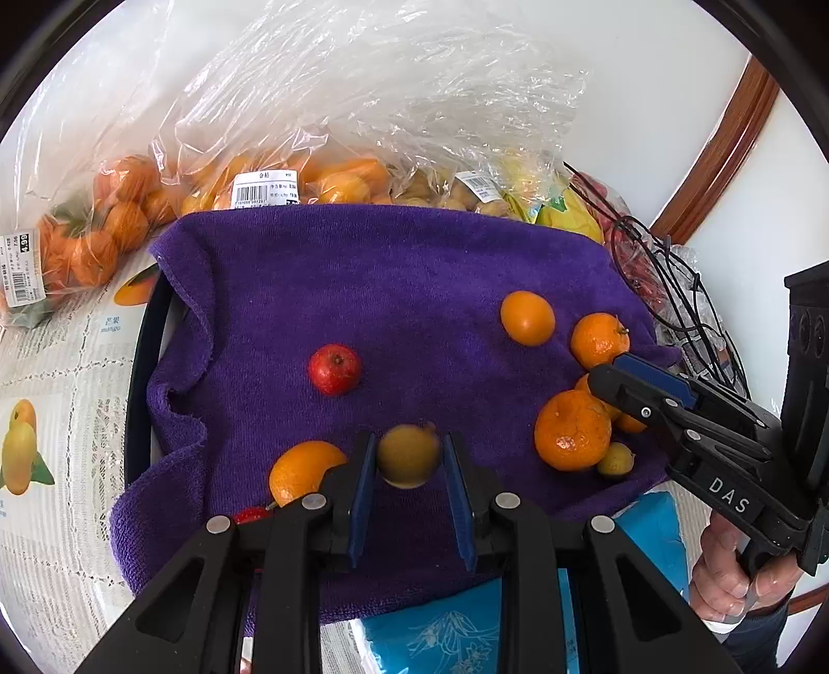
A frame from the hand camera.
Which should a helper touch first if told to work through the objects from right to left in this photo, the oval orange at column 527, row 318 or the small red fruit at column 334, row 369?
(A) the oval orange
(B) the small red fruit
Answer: A
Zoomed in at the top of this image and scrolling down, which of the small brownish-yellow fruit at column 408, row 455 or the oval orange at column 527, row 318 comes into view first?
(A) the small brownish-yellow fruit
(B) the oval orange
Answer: B
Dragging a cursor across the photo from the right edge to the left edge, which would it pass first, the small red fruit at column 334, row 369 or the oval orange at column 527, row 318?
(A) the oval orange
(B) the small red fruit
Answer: A
